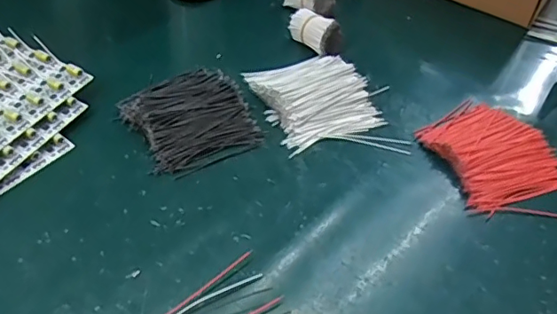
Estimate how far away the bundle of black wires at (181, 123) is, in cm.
43.9
